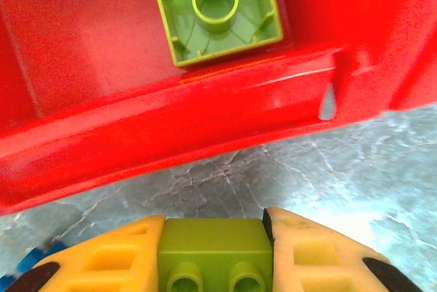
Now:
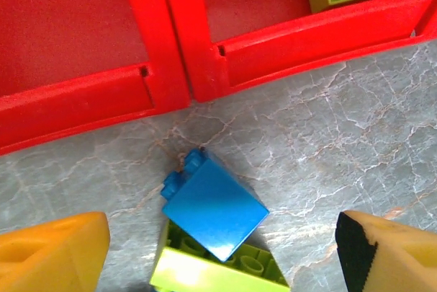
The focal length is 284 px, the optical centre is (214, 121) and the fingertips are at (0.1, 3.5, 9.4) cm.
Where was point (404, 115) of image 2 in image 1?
[349, 202]
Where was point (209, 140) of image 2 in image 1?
[64, 232]
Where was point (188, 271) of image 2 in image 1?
out of view
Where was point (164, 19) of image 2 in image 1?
out of view
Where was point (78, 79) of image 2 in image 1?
out of view
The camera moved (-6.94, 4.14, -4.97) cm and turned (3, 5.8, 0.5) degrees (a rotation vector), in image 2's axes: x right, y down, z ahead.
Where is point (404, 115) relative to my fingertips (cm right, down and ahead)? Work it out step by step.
Match in image 1: (349, 202)
Lens distortion: small
Without the rotation = (349, 202) rotated by (-3, -5.8, -0.5) degrees = (318, 214)
Disparity in y = 214 - 115 = 99 px
Pixels from centre = 214 - 121 = 93 px
Depth = (focal length * move down - pixels from centre * move ahead) / disparity = (284 * 4.14 - 93 * (-4.97)) / 99 = (1175.76 - (-462.21)) / 99 = 1637.97 / 99 = 16.5 cm
Right of the camera ≈ 11.2 cm
Down from the camera ≈ -0.4 cm
From the fingertips = (right, down, depth) - fingertips = (11.2, -0.4, 16.5) - (0.1, 3.5, 9.4) = (11.1, -3.9, 7.1) cm
Between the fingers? no
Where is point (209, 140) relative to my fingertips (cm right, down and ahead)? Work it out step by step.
Match in image 1: (64, 232)
Lens distortion: small
Without the rotation = (64, 232) rotated by (-3, -5.8, -0.5) degrees = (22, 259)
Disparity in x = 22 - 209 = -187 px
Pixels from centre = 22 - 214 = -192 px
Depth = (focal length * move right - pixels from centre * move ahead) / disparity = (284 * (-6.94) - (-192) * (-4.97)) / (-187) = (-1970.96 - 954.24) / (-187) = -2925.2 / (-187) = 15.6 cm
Right of the camera = (x - centre x) * depth / focal length = (209 - 214) * 15.6 / 284 = -0.3 cm
Down from the camera = (y - centre y) * depth / focal length = (140 - 121) * 15.6 / 284 = 1.0 cm
From the fingertips = (right, down, depth) - fingertips = (-0.3, 1.0, 15.6) - (0.1, 3.5, 9.4) = (-0.4, -2.5, 6.2) cm
Between the fingers? no
